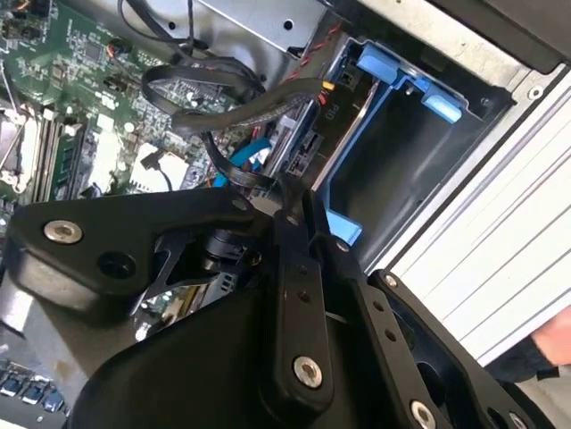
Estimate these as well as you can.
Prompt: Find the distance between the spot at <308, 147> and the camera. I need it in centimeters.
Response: roughly 16.9 cm

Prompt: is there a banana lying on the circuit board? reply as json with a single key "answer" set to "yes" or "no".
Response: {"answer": "no"}

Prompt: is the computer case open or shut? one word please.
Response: open

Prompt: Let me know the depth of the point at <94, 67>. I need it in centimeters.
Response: roughly 29.3 cm

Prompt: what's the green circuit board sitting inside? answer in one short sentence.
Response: the green circuit board is inside the computer case.

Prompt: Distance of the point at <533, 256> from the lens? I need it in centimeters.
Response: roughly 35.0 cm

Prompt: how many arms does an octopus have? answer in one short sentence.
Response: an octopus has eight arms.

